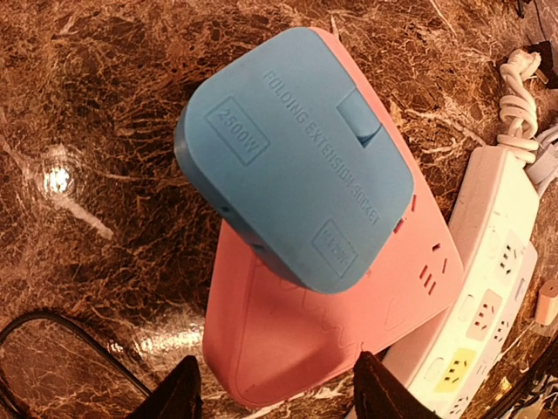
Estimate depth: the spot at pixel (73, 137). (Unit: cm) Answer in JSON.
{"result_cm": 10}

Estimate depth: the spot at pixel (206, 140). (Unit: cm) Answer in JSON.
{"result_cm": 6}

Estimate depth: the spot at pixel (44, 291). (Unit: cm) Answer in JSON.
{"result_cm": 10}

Estimate depth: the spot at pixel (304, 352). (Unit: cm) Answer in JSON.
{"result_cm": 9}

